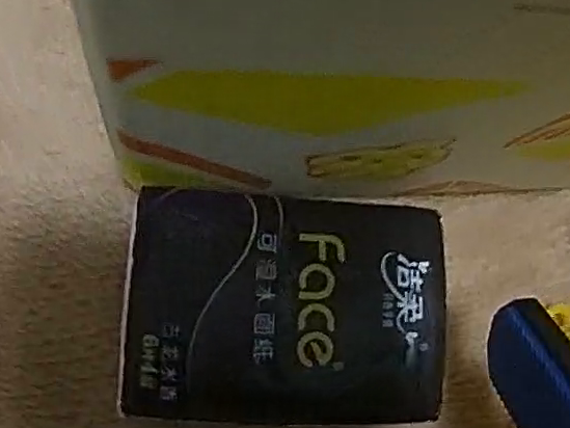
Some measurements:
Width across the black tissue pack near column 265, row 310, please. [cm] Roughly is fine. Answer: roughly 4 centimeters
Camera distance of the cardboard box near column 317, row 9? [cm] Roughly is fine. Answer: roughly 6 centimeters
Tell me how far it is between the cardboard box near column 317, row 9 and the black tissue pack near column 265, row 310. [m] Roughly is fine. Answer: roughly 0.07 meters
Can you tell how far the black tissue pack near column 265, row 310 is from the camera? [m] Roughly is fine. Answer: roughly 0.12 meters
